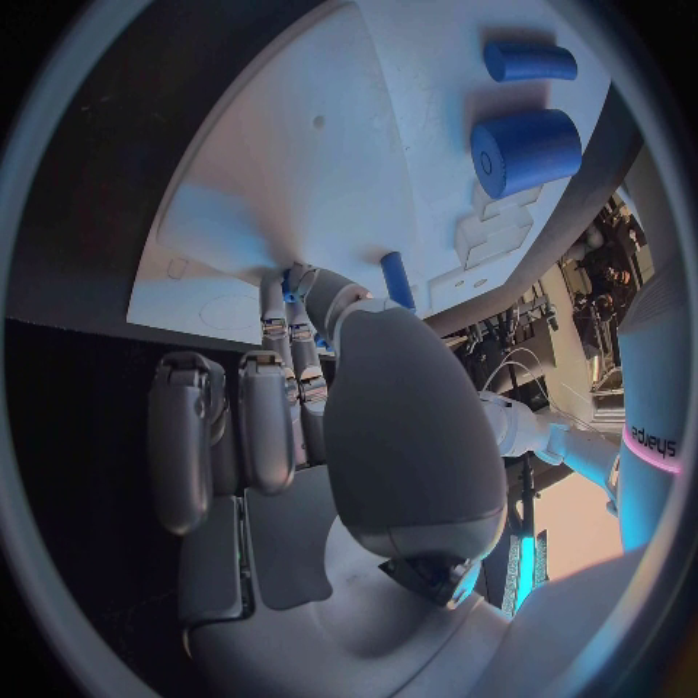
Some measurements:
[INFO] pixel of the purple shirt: not in frame
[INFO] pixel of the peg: column 396, row 281
